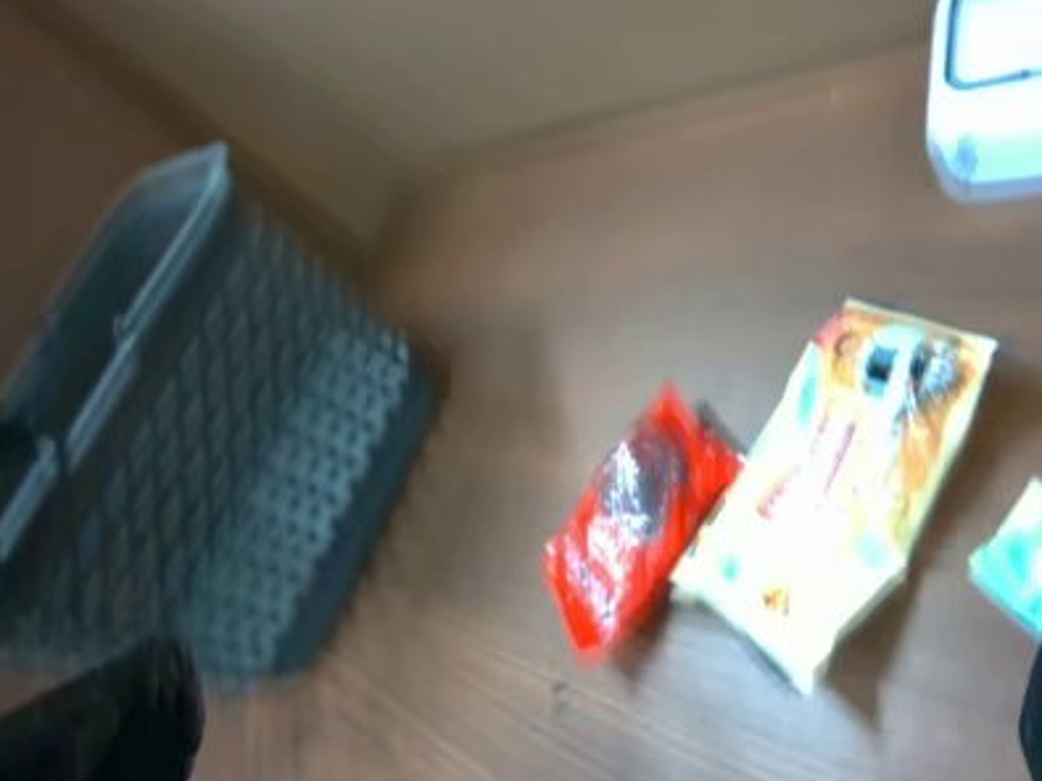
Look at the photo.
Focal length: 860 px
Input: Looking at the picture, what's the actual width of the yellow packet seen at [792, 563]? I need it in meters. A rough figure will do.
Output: around 0.11 meters
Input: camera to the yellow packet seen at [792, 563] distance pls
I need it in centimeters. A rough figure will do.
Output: around 47 centimeters
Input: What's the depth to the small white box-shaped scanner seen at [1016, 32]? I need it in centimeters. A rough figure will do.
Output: around 50 centimeters
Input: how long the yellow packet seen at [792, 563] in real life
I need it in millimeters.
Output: around 194 millimeters
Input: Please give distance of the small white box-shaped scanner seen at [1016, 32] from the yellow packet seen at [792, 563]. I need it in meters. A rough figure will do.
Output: around 0.33 meters
